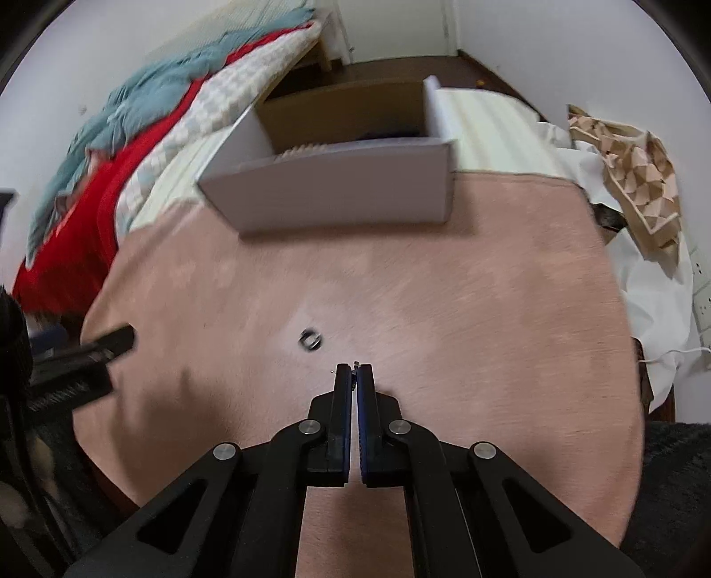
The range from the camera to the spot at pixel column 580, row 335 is 13 cm.
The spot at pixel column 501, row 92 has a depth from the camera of 104 cm.
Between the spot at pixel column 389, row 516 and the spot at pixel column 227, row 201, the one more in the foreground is the spot at pixel column 389, row 516.
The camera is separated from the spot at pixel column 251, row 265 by 21 cm.
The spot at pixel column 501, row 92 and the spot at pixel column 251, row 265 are 171 cm apart.
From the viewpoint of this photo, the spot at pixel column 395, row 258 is 18 cm away.
